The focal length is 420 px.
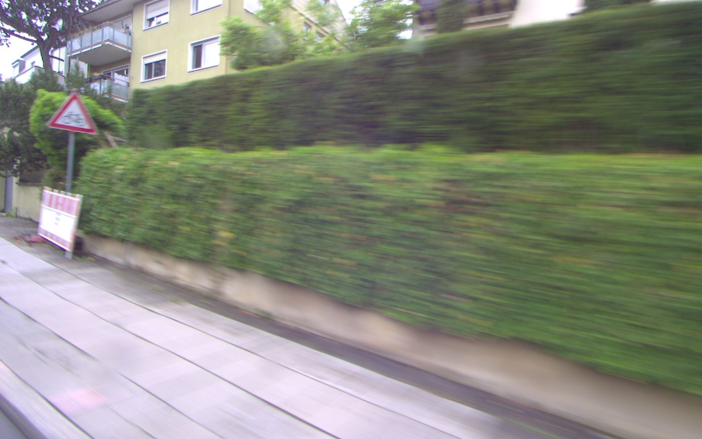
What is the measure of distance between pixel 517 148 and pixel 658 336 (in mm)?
2068

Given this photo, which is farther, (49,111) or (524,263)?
(49,111)

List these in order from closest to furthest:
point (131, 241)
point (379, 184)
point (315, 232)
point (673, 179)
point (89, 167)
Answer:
point (673, 179), point (379, 184), point (315, 232), point (131, 241), point (89, 167)

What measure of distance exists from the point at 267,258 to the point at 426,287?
6.53 ft

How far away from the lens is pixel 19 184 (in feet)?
42.8

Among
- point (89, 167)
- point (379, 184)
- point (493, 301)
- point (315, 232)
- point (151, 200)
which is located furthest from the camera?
point (89, 167)

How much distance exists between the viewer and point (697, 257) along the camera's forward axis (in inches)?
109

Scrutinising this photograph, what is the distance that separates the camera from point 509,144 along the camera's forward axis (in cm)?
422

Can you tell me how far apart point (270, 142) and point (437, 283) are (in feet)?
12.2

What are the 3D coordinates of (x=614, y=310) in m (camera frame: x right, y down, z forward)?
(1.90, 0.63, 2.96)

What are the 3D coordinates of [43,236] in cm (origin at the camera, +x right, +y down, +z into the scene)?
(-629, 33, 859)

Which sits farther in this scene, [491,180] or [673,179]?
[491,180]

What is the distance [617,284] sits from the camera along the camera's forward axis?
295cm

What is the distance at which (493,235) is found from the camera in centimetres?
350

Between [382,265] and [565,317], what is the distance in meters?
1.64

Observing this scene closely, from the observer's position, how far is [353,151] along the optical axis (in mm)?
4548

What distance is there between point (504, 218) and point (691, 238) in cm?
124

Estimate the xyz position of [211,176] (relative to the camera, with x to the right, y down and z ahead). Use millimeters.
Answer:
(-1874, -557, 5643)

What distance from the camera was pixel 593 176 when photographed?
318cm

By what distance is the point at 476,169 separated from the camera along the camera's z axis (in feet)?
12.0

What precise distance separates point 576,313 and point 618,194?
906mm

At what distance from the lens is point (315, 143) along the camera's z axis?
5.77m

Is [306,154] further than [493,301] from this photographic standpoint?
Yes
